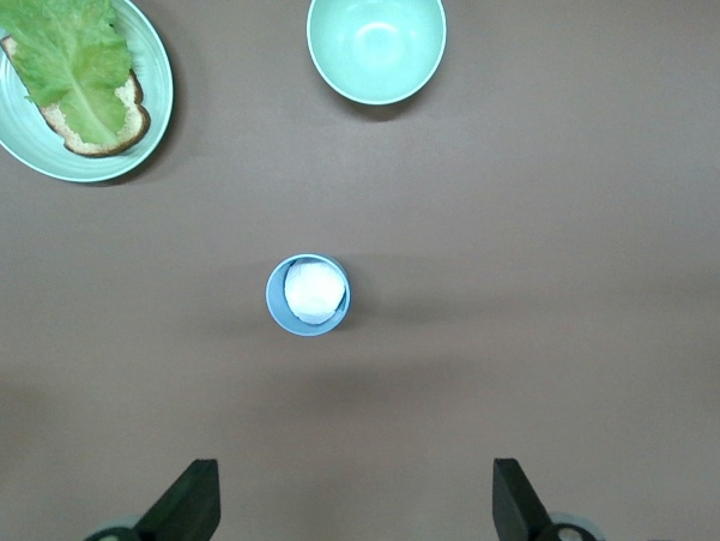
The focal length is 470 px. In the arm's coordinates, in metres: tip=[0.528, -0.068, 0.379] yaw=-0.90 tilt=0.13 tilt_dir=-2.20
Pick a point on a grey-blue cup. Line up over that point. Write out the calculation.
Grey-blue cup: pixel (280, 311)
Where the gripper would land: (366, 277)
Error right in the picture ≈ -0.095 m
Error up in the picture ≈ -0.028 m
Picture right, in the arm's axes = (cos(yaw), sin(yaw)) = (cos(-0.90), sin(-0.90)) = (0.622, -0.783)
Picture up, in the arm's axes = (-sin(yaw), cos(yaw)) = (0.783, 0.622)
Move = error right × picture right + error up × picture up = -0.095 × (0.622, -0.783) + (-0.028) × (0.783, 0.622) = (-0.081, 0.057) m
Goal = tip + move = (0.528, -0.068) + (-0.081, 0.057) = (0.447, -0.011) m
Distance to move = √((-0.081)² + 0.057²) = 0.099 m
Lined up before moving (within 0.02 m)? 0.099 ≥ 0.02, so no
